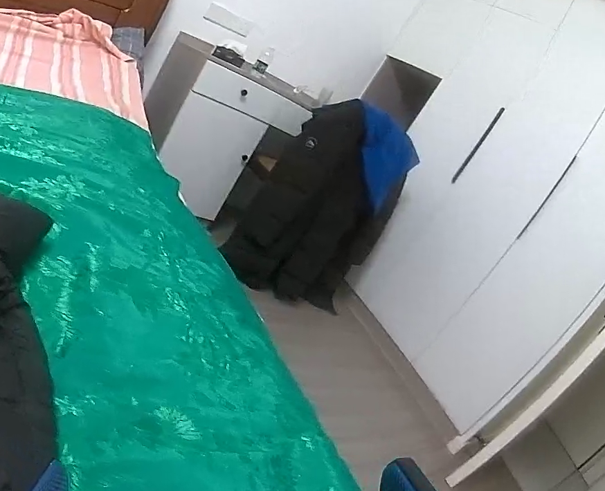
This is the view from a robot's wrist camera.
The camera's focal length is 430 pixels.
more distant: pixel (x=453, y=160) or pixel (x=21, y=319)	pixel (x=453, y=160)
Euclidean pixel (x=412, y=41)–pixel (x=453, y=160)	0.96 m
pixel (x=420, y=321) depth (from camera)	2.15 m
depth at pixel (x=412, y=41)	2.58 m
